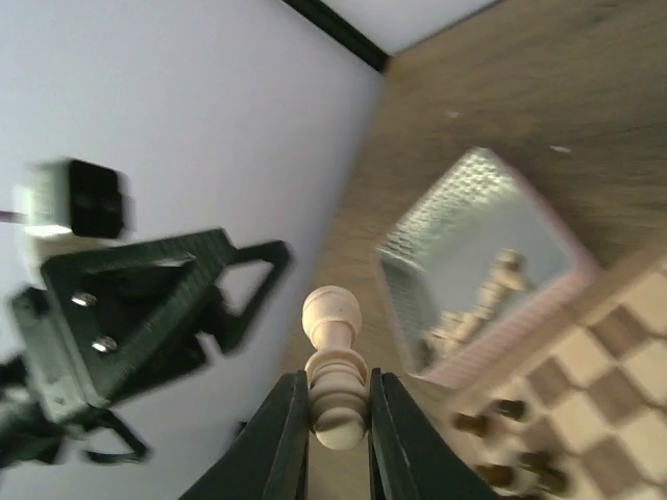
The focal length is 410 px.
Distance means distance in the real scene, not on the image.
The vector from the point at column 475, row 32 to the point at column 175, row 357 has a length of 56.6 centimetres.
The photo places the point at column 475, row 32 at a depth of 55.1 centimetres.
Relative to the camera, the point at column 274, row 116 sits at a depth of 71.3 centimetres.
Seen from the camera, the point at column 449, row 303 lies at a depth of 42.1 centimetres.
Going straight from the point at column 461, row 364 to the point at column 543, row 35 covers 37.3 centimetres.
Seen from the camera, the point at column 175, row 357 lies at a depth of 20.6 centimetres.
